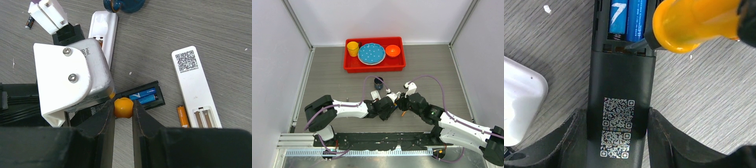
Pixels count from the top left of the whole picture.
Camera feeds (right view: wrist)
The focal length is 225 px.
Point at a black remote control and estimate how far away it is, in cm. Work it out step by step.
Position in the image: (619, 91)
Opposite edges: (590, 64), (654, 68)
Size in pixels = sqrt((654 - 590)^2 + (68 - 64)^2) = 64 px
Actual size: about 3.8 cm
Depth = focal length * actual size / size in pixels = 225 * 3.8 / 64 = 13.4 cm
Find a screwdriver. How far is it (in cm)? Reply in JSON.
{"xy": [637, 47], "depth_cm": 12.6}
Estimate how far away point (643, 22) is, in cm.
12.7
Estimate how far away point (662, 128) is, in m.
0.105
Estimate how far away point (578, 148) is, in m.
0.111
